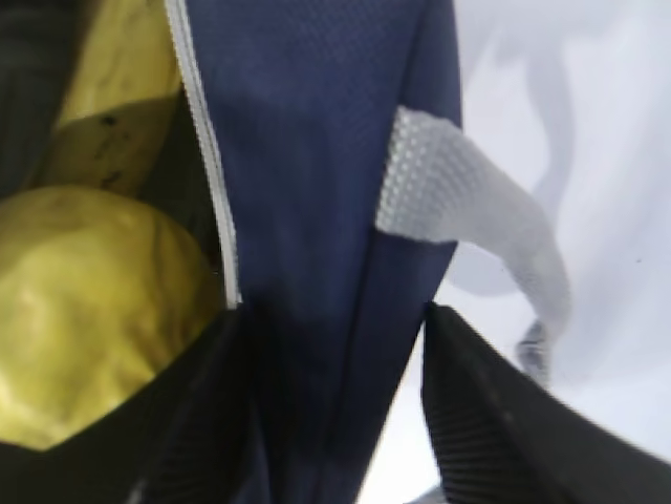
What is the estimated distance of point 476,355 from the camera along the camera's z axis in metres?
0.093

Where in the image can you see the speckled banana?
(110,95)

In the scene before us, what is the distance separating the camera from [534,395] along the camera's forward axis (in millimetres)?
82

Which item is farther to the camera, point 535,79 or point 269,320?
point 535,79

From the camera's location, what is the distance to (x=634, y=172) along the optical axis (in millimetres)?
245

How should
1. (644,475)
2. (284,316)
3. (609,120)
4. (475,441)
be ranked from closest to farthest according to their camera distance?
(644,475), (475,441), (284,316), (609,120)

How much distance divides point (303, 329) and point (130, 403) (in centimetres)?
4.2

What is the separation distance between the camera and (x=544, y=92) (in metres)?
0.250

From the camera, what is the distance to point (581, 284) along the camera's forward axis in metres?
0.251

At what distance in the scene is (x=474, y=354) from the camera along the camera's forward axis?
0.094 m

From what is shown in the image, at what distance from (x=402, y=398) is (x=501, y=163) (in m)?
0.130

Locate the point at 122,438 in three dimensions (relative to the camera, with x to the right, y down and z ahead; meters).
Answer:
(-0.029, 0.027, 0.069)

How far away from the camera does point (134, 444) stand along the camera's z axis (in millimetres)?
68

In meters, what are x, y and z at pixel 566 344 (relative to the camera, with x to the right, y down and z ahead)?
(0.112, 0.055, 0.254)

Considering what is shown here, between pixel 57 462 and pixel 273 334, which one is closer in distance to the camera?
pixel 57 462

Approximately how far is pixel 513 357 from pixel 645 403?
0.209 feet

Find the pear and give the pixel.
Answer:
[84,315]

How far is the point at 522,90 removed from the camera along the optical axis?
0.824 feet

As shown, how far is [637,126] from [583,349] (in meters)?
0.109
